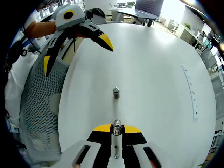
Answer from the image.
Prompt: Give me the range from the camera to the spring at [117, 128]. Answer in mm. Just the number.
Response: 101

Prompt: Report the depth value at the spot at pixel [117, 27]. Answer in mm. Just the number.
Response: 400

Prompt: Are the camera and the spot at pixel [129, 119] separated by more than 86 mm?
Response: yes

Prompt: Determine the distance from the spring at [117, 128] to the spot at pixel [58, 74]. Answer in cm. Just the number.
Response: 31.0

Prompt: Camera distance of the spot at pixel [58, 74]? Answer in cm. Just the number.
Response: 24.7

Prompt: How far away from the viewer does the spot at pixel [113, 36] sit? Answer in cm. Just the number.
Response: 34.4

